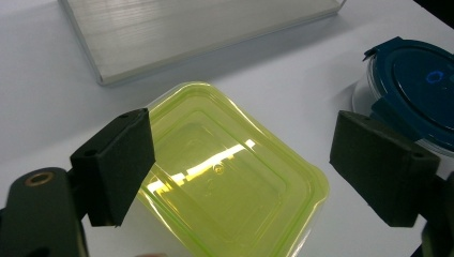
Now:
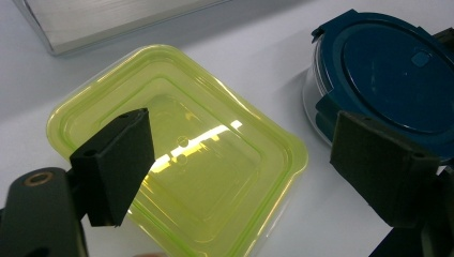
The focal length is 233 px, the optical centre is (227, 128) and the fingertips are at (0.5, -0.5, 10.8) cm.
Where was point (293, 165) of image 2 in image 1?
[316, 195]
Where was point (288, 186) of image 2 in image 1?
[311, 215]
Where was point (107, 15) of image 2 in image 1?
[149, 51]
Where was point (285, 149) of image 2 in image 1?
[308, 180]
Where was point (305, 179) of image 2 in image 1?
[326, 208]
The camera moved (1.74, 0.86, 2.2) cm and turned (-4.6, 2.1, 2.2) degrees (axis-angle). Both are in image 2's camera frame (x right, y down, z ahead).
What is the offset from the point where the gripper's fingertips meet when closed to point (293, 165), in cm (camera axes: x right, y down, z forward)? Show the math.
Match in image 1: (316, 195)
Lens distortion: small
With the camera's turn undone = (316, 195) rotated by (4.6, -2.1, -2.2) degrees = (307, 171)
Parallax in x = 307 - 293 = 14 px
Pixels from centre = 307 - 227 = 80 px
Depth = (focal length × move right - pixels from centre × move ahead) / parallax = (233 × 1.74 - 80 × 2.2) / 14 = (405.42 - 176) / 14 = 229.42 / 14 = 16.4 cm
Right of the camera = (x - centre x) × depth / focal length = (293 - 227) × 16.4 / 233 = 4.6 cm
Down from the camera = (y - centre y) × depth / focal length = (165 - 128) × 16.4 / 233 = 2.6 cm
From the fingertips = (right, down, depth) - fingertips = (4.6, 2.6, 16.4) - (0.5, -0.5, 10.8) = (4.1, 3.1, 5.6) cm
Would closing now pinch that exact spot? no
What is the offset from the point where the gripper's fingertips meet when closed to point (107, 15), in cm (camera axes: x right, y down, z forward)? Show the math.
Match in image 1: (149, 51)
Lens distortion: small
With the camera's turn undone = (149, 51) rotated by (4.6, -2.1, -2.2) degrees = (133, 32)
Parallax in x = 133 - 107 = 26 px
Pixels from centre = 133 - 227 = -94 px
Depth = (focal length × move right - pixels from centre × move ahead) / parallax = (233 × 1.74 - (-94) × 2.2) / 26 = (405.42 - (-206.8)) / 26 = 612.22 / 26 = 23.5 cm
Right of the camera = (x - centre x) × depth / focal length = (107 - 227) × 23.5 / 233 = -12.1 cm
Down from the camera = (y - centre y) × depth / focal length = (15 - 128) × 23.5 / 233 = -11.4 cm
From the fingertips = (right, down, depth) - fingertips = (-12.1, -11.4, 23.5) - (0.5, -0.5, 10.8) = (-12.6, -10.9, 12.7) cm
Would closing now pinch that exact spot? no
